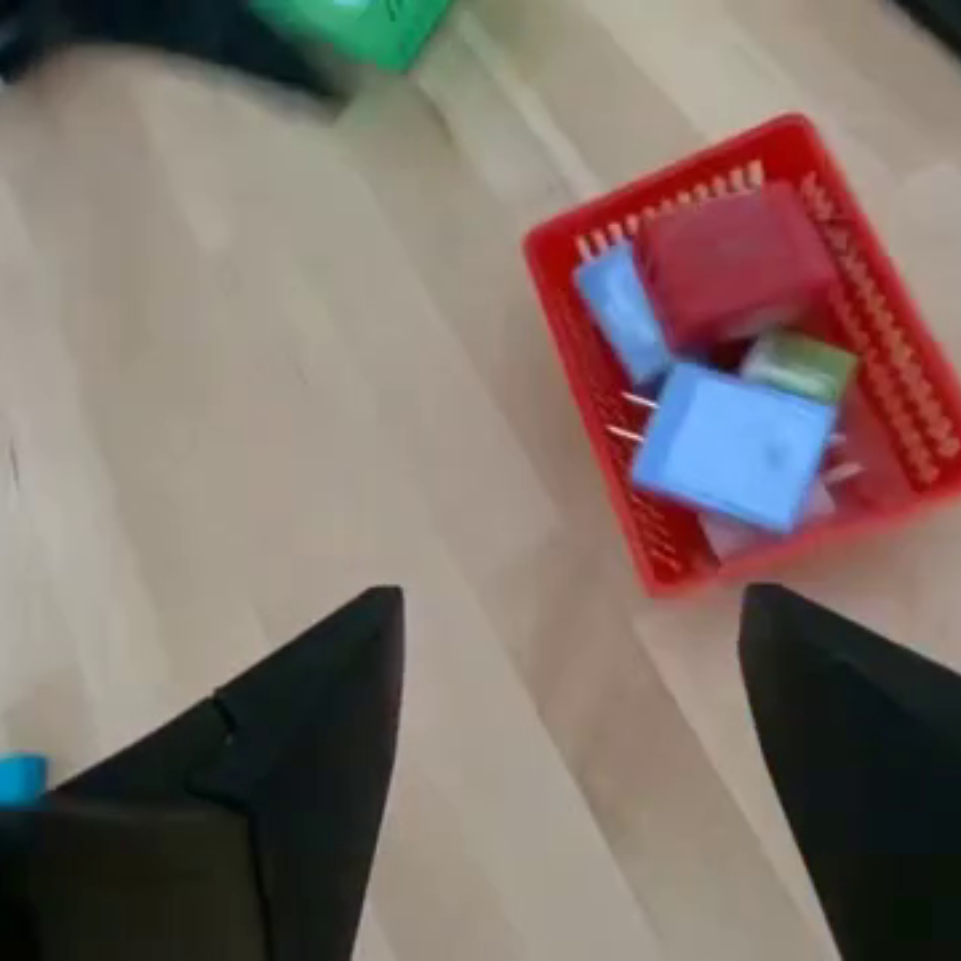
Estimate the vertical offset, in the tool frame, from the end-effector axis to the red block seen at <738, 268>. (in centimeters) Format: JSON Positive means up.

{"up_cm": 2}

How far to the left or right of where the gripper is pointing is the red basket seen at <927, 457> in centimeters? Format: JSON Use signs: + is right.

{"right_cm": 14}

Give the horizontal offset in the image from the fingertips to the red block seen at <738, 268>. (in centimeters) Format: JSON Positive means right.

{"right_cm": 7}

